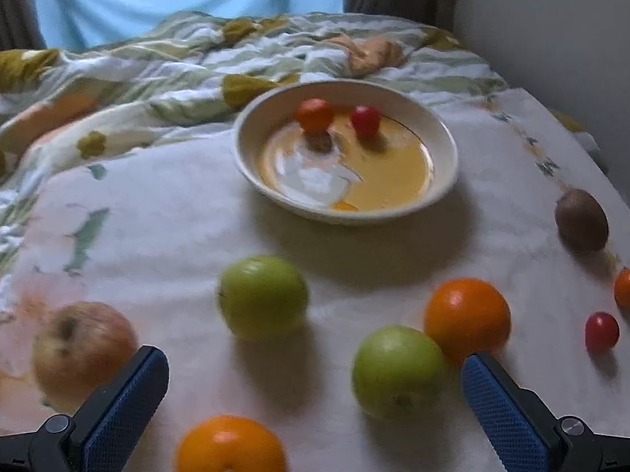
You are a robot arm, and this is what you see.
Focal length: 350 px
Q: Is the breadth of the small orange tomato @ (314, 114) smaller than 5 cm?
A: yes
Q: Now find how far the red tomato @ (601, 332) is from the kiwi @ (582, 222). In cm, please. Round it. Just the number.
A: 10
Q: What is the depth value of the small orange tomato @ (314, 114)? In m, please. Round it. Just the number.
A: 0.31
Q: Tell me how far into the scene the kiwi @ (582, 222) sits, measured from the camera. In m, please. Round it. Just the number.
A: 0.24
